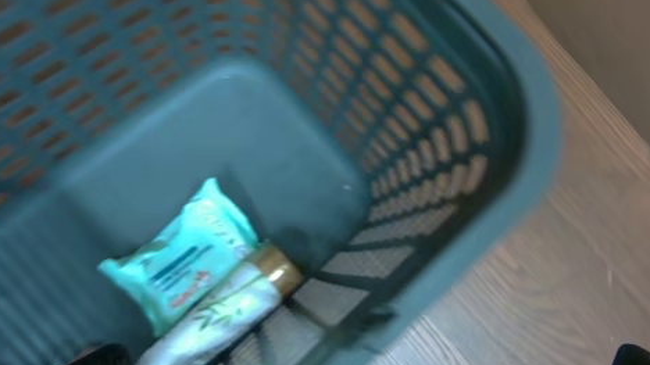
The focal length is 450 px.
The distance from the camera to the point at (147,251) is 16.0 inches.
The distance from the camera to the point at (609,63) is 21.7 inches.
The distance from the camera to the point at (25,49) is 12.3 inches.
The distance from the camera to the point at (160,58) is 16.2 inches.
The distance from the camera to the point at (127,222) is 17.2 inches.
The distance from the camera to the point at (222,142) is 18.3 inches.
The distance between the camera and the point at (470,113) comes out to 10.7 inches.
